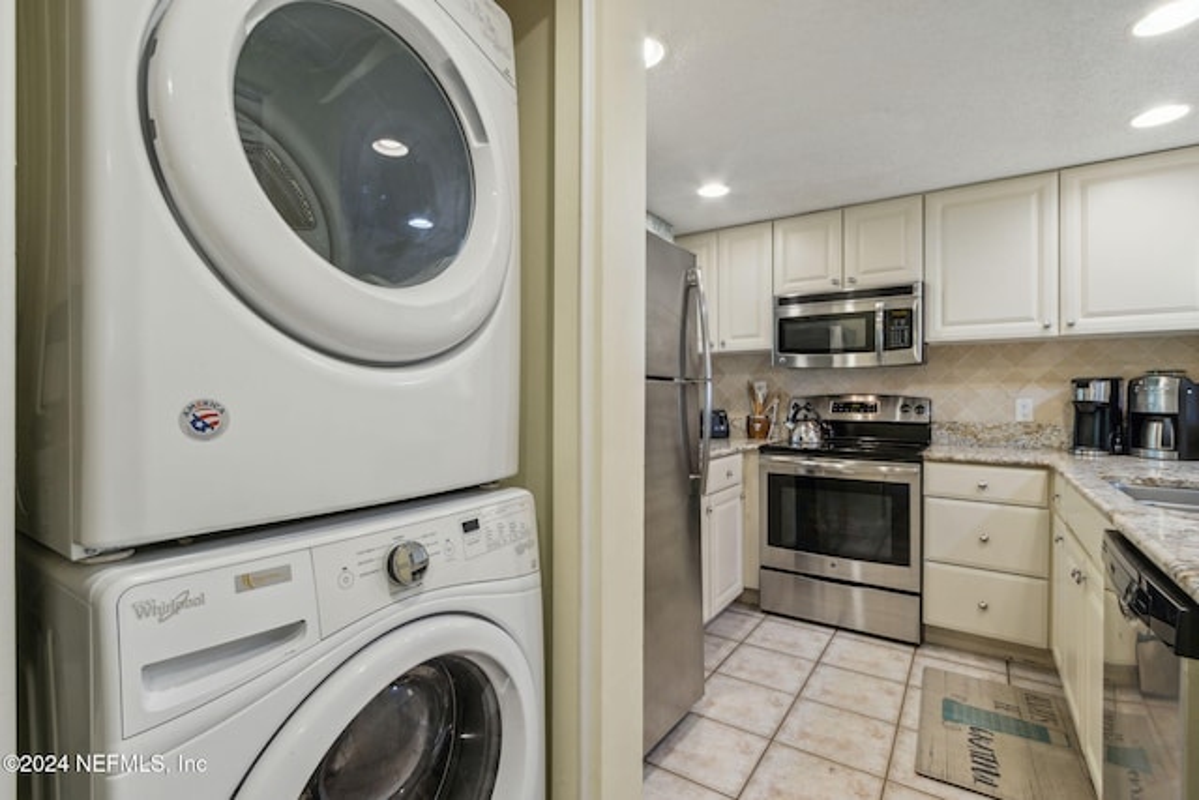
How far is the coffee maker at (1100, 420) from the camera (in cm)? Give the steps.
Edge pixels: (1097, 377), (1097, 453)
True size ~ 35.0 cm
Apparent size = 453 - 377 = 76 px
Focal length ~ 530 px
Depth = focal length * true size / apparent size = 530 * 35.0 / 76 = 244.1 cm
